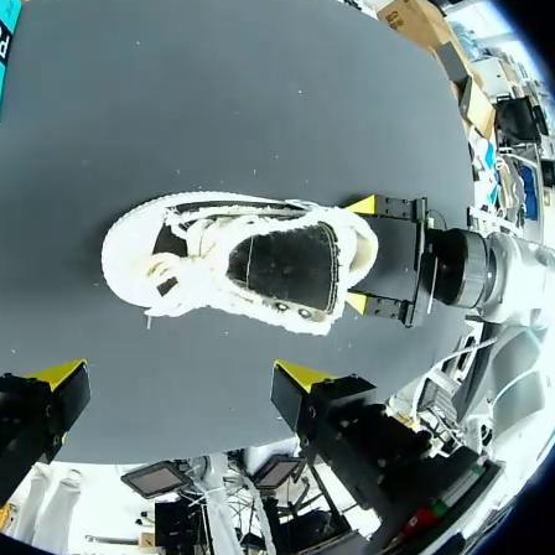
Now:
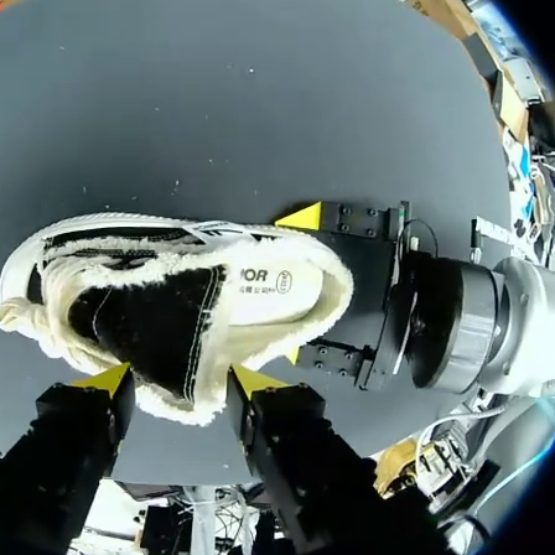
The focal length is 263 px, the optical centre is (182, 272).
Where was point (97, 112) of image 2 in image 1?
[184, 106]
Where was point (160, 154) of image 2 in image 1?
[240, 147]
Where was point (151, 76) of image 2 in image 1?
[227, 84]
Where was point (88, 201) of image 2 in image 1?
[181, 180]
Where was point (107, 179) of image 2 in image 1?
[197, 163]
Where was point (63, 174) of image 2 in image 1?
[154, 155]
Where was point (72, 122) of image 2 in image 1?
[160, 111]
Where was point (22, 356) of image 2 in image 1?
[91, 336]
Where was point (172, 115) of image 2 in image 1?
[247, 119]
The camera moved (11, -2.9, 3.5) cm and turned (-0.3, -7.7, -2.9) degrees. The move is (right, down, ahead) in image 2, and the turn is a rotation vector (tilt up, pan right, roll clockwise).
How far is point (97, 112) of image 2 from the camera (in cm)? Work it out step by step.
Same point in image 1: (184, 106)
Lens distortion: too large to triangulate
Depth by eye ~ 18.0 cm
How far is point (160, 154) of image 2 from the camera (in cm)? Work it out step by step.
Same point in image 1: (240, 147)
Lens distortion: too large to triangulate
Depth by eye ~ 18.5 cm
